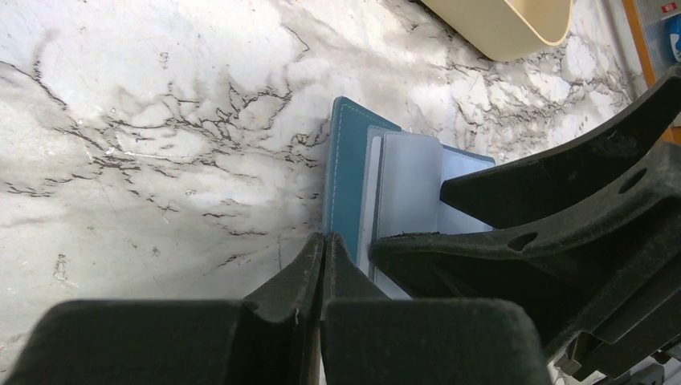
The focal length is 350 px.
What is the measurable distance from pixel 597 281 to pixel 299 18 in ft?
0.545

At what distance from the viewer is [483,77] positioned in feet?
0.852

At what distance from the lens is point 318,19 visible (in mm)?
181

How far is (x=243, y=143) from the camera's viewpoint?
157mm

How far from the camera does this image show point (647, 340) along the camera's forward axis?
0.107 metres

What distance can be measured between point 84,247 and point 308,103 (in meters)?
0.113

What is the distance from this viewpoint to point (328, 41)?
184 millimetres

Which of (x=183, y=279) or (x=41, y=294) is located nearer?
(x=41, y=294)

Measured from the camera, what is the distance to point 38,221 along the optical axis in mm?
117

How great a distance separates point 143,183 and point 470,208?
0.169 m

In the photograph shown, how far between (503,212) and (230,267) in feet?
0.483

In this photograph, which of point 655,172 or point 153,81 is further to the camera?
point 153,81

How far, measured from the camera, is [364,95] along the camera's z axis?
0.197 m

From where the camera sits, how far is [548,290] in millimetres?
112

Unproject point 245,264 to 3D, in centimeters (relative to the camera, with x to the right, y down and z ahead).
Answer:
(-4.4, 3.0, 15.6)

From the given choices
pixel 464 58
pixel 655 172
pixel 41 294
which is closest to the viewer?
pixel 655 172

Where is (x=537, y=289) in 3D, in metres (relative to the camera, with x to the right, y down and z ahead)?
(0.064, 0.031, 0.115)

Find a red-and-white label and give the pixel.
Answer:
(668, 7)
